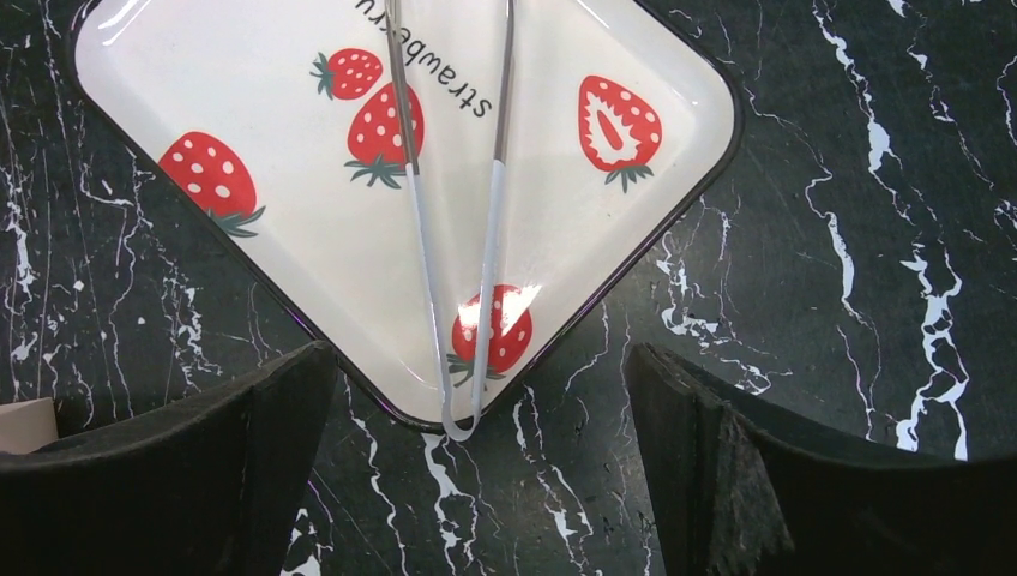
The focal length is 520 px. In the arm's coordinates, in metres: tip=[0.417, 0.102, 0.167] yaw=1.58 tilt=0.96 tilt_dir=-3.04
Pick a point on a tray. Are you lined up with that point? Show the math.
Tray: at (241, 87)
Spot straight below the gripper: (522, 344)
Gap right in the picture ≈ -0.174 m
Gap up in the picture ≈ 0.159 m
Picture right, in the arm's axes = (cos(yaw), sin(yaw)) = (cos(1.58), sin(1.58)) = (-0.009, 1.000)
Picture up, in the arm's axes = (-sin(yaw), cos(yaw)) = (-1.000, -0.009)
Move = gap right · picture right + gap up · picture up = -0.174 · (-0.009, 1.000) + 0.159 · (-1.000, -0.009) = (-0.157, -0.175) m
Target = tip + move = (0.417, 0.102) + (-0.157, -0.175) = (0.260, -0.073) m
Length of the move = √((-0.157)² + (-0.175)²) = 0.235 m
Lined up (within 0.02 m)? 0.235 ≥ 0.02, so no
